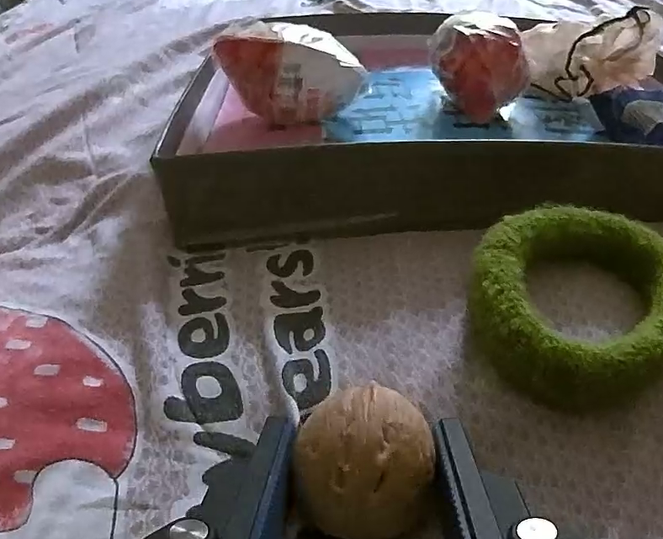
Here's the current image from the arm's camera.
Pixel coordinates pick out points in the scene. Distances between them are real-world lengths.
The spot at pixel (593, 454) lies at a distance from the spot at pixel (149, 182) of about twenty-one centimetres.
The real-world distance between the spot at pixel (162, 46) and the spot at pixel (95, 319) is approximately thirty centimetres.
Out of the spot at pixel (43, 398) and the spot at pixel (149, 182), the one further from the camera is the spot at pixel (149, 182).
